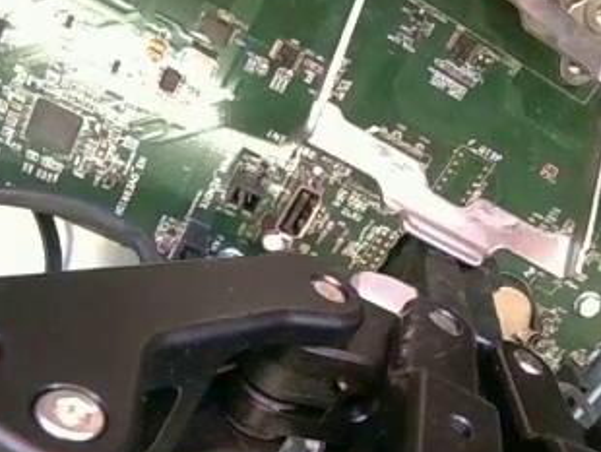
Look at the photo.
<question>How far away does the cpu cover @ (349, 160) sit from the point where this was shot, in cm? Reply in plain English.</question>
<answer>Around 19.1 centimetres.</answer>
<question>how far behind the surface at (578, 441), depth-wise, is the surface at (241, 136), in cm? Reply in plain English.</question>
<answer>Just about 8.4 centimetres.</answer>
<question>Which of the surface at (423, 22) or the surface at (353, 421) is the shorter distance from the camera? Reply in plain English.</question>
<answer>The surface at (353, 421) is the nearer one.</answer>
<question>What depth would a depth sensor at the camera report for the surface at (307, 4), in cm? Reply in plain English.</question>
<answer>Maybe 17.7 centimetres.</answer>
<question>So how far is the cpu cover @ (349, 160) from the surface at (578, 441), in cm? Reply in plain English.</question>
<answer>I get 10.0 centimetres.</answer>
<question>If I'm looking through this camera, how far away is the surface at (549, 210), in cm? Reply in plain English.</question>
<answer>Looks like 19.9 centimetres.</answer>
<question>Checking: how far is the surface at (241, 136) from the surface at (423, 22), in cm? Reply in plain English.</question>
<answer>About 5.0 centimetres apart.</answer>
